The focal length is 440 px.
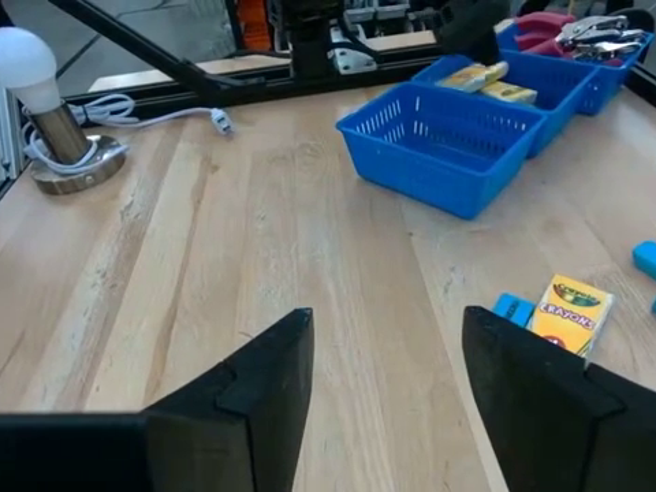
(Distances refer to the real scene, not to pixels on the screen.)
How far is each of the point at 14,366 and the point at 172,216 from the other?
0.575 feet

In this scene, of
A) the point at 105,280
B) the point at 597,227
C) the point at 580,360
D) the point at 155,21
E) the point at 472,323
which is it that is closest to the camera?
the point at 580,360

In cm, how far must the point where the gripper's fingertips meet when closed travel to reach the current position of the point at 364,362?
18.2

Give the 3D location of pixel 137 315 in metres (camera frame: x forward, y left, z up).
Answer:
(0.339, 0.145, -0.053)

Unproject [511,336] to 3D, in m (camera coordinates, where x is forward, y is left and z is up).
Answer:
(0.084, -0.036, -0.018)

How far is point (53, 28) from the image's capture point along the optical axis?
352.1cm

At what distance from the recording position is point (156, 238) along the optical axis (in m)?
0.41

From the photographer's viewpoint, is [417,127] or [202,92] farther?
[202,92]

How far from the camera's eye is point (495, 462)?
0.23 metres

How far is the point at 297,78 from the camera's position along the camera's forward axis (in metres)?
0.59

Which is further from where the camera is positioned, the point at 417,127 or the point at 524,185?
the point at 417,127

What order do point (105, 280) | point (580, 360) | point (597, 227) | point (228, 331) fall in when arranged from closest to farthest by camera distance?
point (580, 360) → point (228, 331) → point (597, 227) → point (105, 280)

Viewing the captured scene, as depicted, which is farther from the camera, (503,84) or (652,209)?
(503,84)

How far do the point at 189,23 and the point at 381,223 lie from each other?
3.72 metres

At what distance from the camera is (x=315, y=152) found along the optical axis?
482 millimetres

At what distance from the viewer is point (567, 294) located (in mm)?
281

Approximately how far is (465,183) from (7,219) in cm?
45.6

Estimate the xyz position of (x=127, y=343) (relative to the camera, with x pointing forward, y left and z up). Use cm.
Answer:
(32.0, 14.4, -7.0)

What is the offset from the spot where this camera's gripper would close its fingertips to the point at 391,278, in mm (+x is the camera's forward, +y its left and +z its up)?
(224, -34, -5)

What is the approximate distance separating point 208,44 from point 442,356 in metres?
3.28

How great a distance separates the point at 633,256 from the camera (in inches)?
12.05

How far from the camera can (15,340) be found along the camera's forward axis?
33.7 centimetres

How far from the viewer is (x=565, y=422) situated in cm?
6.3

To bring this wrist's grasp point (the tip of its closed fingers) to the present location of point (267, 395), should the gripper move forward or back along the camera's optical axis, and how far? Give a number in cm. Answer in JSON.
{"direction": "back", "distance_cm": 4.4}

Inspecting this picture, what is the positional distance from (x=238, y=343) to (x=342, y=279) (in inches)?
3.54

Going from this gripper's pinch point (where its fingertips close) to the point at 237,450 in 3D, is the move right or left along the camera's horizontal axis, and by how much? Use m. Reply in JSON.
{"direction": "left", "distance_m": 0.026}

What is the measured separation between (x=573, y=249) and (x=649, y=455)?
12.56 inches
